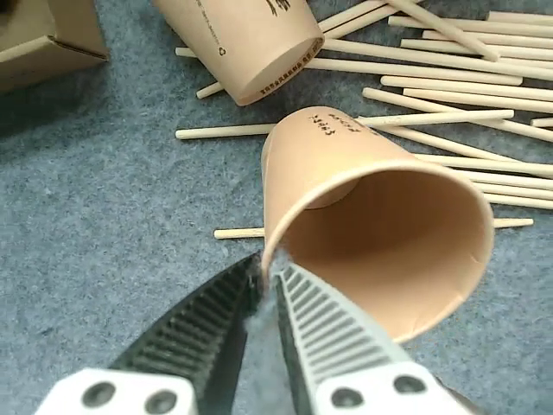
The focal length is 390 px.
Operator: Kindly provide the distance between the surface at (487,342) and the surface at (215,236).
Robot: Roughly 7.4 inches
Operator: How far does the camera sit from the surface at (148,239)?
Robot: Roughly 10.4 inches
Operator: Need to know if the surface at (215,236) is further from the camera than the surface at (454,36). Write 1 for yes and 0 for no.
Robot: 1
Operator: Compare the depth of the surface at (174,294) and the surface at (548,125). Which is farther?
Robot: The surface at (174,294)
